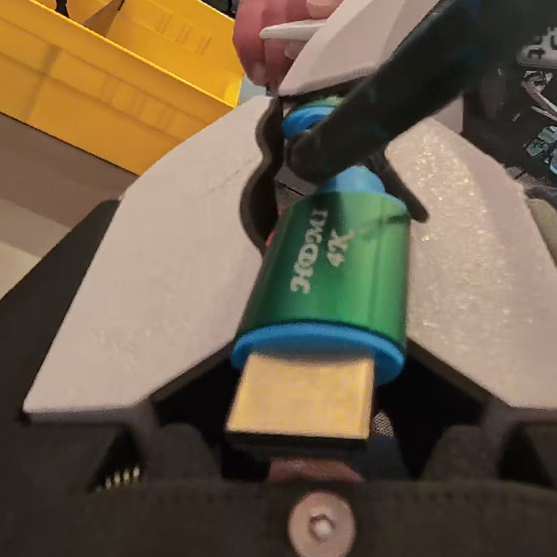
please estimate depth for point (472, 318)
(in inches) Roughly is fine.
about 3 inches

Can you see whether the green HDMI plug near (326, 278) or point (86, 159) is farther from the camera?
point (86, 159)

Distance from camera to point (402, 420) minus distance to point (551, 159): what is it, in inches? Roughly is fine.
about -117 inches

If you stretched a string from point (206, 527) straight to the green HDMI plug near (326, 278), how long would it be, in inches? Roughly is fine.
about 1 inch

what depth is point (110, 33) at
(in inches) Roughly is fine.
about 22 inches

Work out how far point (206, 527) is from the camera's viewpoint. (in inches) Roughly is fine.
about 2 inches

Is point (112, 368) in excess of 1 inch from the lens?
yep

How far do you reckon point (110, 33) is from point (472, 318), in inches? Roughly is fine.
about 23 inches

